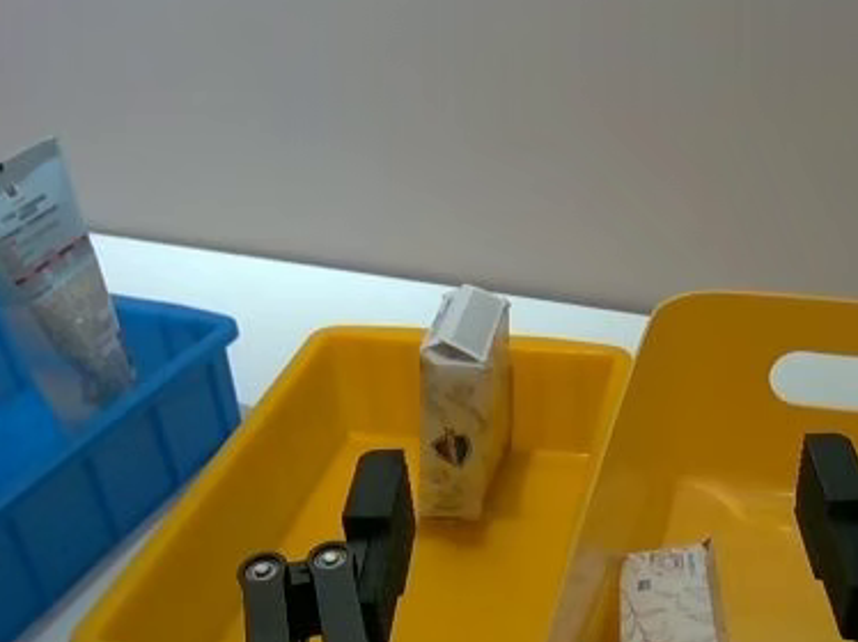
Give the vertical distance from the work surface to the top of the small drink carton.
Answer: Its top is 0.114 meters up.
